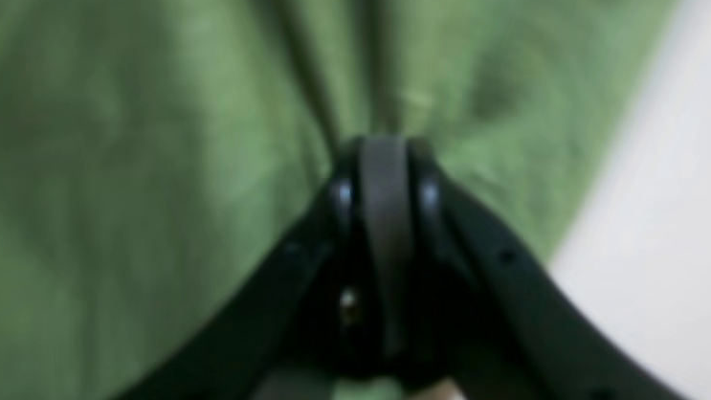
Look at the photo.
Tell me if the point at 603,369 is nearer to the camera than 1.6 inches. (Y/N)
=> N
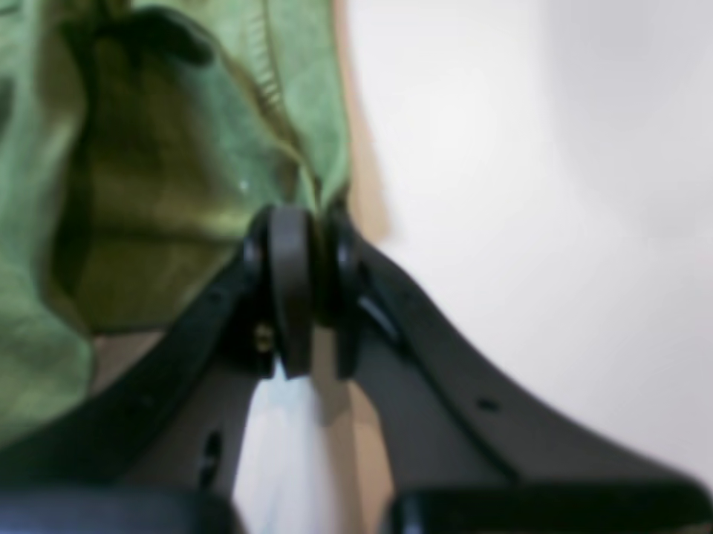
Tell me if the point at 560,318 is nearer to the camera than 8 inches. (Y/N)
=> Y
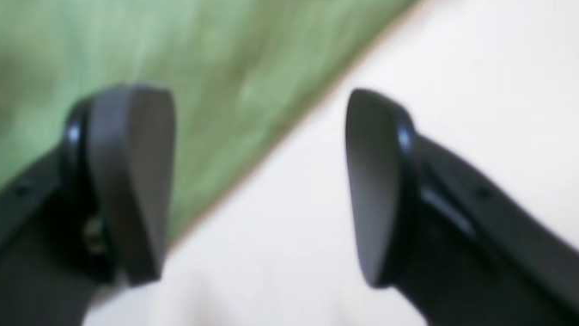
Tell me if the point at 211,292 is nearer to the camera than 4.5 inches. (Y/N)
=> N
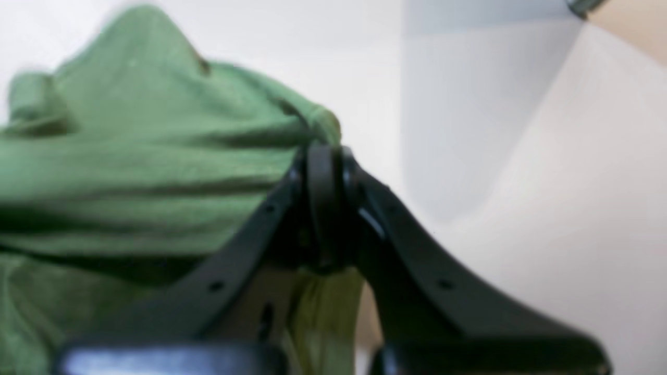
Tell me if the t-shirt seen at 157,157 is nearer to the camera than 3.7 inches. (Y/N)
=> N
